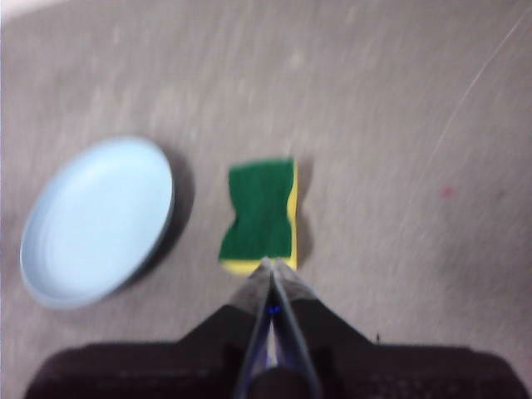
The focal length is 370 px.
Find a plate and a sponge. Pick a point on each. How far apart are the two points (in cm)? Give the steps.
Plate: at (96, 224), depth ≈ 42.9 cm
Sponge: at (263, 186), depth ≈ 33.4 cm
Offset across the image ≈ 19.6 cm
Depth offset = 42.9 − 33.4 = 9.5 cm
Total distance = √(offset across the image² + depth offset²) = √(19.6² + 9.5²) = 21.8 cm
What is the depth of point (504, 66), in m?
0.338
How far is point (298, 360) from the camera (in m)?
0.084
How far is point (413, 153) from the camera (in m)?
0.333
